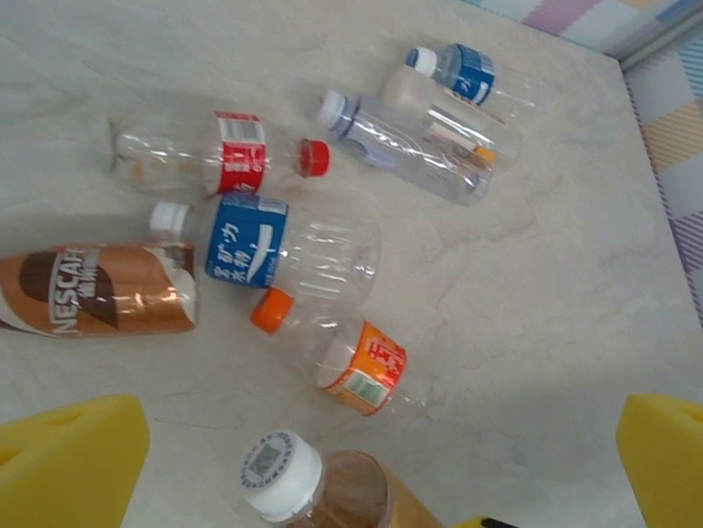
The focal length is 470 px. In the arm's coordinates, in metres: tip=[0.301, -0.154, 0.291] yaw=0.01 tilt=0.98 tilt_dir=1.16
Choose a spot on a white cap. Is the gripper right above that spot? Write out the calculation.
White cap: pixel (281, 470)
Where the gripper would land: (161, 435)
Offset right in the picture ≈ 0.019 m
Offset up in the picture ≈ -0.014 m
Picture right, in the arm's axes = (cos(yaw), sin(yaw)) = (cos(0.01), sin(0.01)) = (1.000, 0.010)
Picture up, in the arm's axes = (-sin(yaw), cos(yaw)) = (-0.010, 1.000)
Move = offset right × picture right + offset up × picture up = 0.019 × (1.000, 0.010) + (-0.014) × (-0.010, 1.000) = (0.019, -0.014) m
Goal = tip + move = (0.301, -0.154) + (0.019, -0.014) = (0.320, -0.168) m
Distance to move = √(0.019² + (-0.014)²) = 0.024 m
Lined up (within 0.02 m)? 0.024 ≥ 0.02, so no
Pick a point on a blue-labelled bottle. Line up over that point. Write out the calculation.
Blue-labelled bottle: pixel (255, 242)
Where the gripper would land: (161, 435)
Offset right in the picture ≈ 0.030 m
Offset up in the picture ≈ 0.120 m
Picture right, in the arm's axes = (cos(yaw), sin(yaw)) = (cos(0.01), sin(0.01)) = (1.000, 0.010)
Picture up, in the arm's axes = (-sin(yaw), cos(yaw)) = (-0.010, 1.000)
Move = offset right × picture right + offset up × picture up = 0.030 × (1.000, 0.010) + 0.120 × (-0.010, 1.000) = (0.029, 0.120) m
Goal = tip + move = (0.301, -0.154) + (0.029, 0.120) = (0.330, -0.034) m
Distance to move = √(0.029² + 0.120²) = 0.123 m
Already lined up (within 0.02 m)? 0.123 ≥ 0.02, so no
